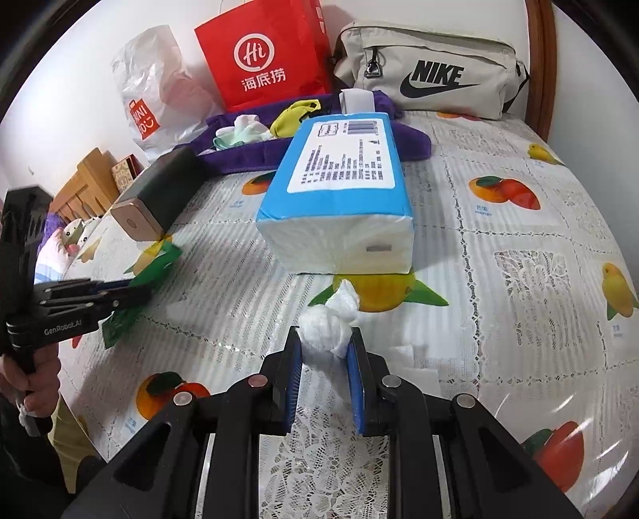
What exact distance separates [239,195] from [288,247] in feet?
0.499

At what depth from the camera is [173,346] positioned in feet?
0.514

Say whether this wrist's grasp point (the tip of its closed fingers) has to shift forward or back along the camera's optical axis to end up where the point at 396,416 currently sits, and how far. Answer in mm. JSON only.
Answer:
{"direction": "back", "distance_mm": 70}

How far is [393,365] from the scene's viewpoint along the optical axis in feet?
0.399

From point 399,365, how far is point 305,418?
58 millimetres

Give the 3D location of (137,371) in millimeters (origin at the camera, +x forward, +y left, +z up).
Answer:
(148, 155, -83)

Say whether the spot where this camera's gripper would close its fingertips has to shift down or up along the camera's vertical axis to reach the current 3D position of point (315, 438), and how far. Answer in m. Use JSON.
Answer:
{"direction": "down", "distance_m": 0.049}

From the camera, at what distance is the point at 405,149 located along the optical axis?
0.774ft

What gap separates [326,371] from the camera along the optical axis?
0.355ft

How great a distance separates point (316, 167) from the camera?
5.89 inches

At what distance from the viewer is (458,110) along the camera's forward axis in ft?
1.033

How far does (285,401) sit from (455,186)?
229mm

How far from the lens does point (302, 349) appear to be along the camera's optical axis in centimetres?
10.5

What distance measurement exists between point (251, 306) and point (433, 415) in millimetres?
135

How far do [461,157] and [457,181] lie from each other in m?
0.058

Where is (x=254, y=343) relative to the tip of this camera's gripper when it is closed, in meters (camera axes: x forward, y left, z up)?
(0.018, 0.046, -0.010)

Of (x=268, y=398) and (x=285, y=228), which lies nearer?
(x=268, y=398)

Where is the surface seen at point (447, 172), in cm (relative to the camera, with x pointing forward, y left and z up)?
(21.9, -12.8, 10.3)

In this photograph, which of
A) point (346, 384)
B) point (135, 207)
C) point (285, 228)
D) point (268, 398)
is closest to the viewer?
point (268, 398)

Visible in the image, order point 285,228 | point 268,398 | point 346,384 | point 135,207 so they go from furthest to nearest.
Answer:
point 135,207 → point 285,228 → point 346,384 → point 268,398

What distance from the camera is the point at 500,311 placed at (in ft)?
0.410

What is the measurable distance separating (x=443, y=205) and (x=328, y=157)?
0.355 feet

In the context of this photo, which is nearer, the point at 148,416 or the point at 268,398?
the point at 268,398

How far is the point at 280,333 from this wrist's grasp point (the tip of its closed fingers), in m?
0.035

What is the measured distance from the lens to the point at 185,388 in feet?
0.445

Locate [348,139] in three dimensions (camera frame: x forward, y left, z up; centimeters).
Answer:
(16.8, -1.8, 10.1)
